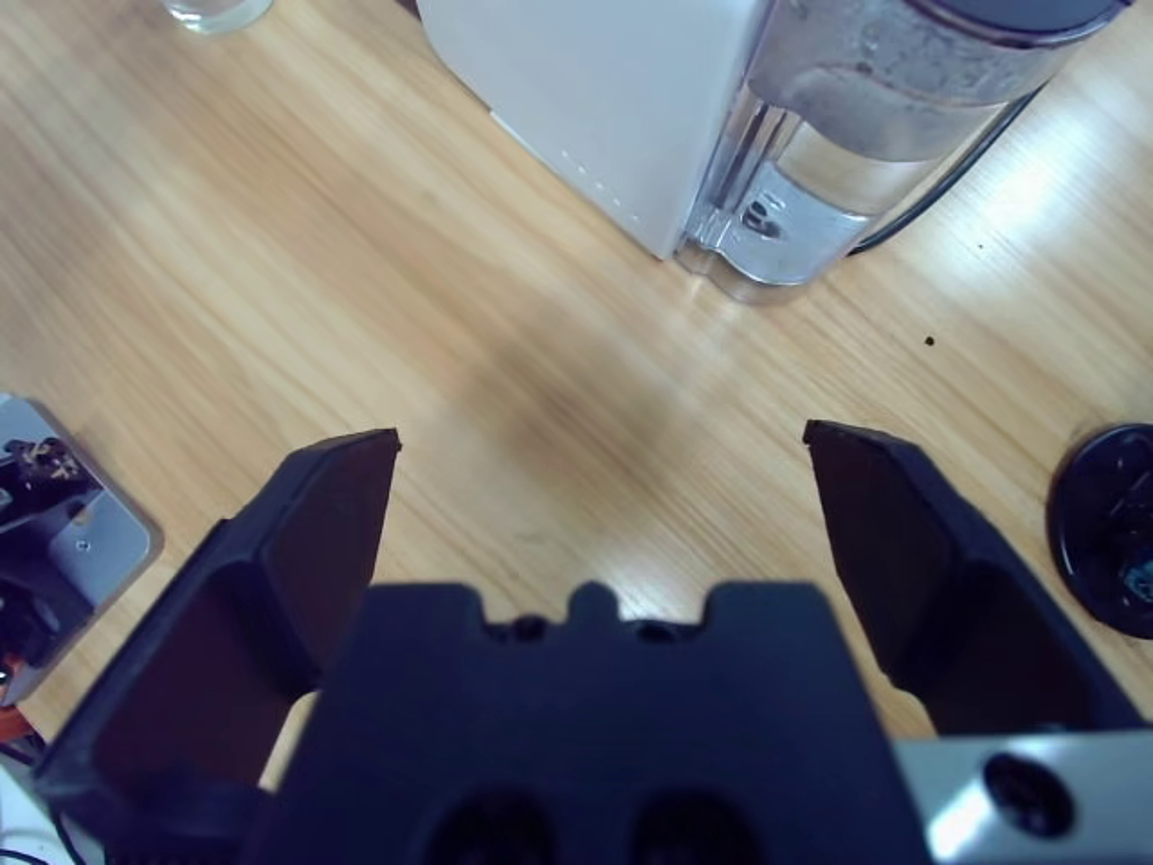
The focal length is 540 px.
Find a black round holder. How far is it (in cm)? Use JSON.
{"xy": [1108, 550], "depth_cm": 26.1}
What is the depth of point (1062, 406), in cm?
28.1
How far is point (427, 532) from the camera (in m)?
0.259
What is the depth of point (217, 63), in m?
0.286
